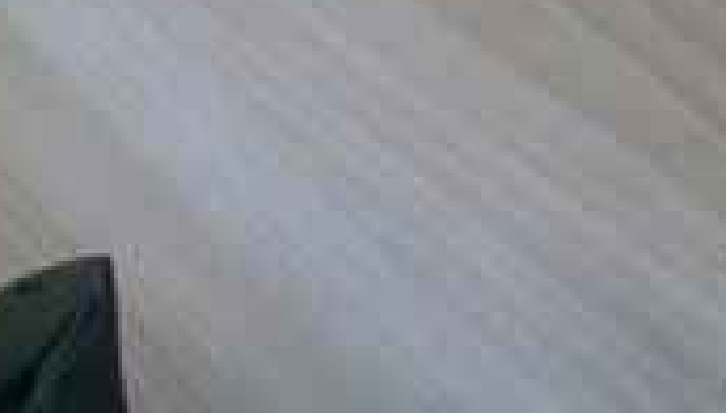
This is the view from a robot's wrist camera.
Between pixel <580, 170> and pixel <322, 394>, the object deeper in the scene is pixel <580, 170>.
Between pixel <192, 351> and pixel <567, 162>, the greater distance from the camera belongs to pixel <567, 162>.
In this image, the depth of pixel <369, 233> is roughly 5.5 inches.
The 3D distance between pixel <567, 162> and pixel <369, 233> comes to 1.4 inches.
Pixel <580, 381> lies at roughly 5.2 inches from the camera.
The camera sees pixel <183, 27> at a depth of 6.0 inches.
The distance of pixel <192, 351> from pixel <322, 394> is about 0.8 inches.
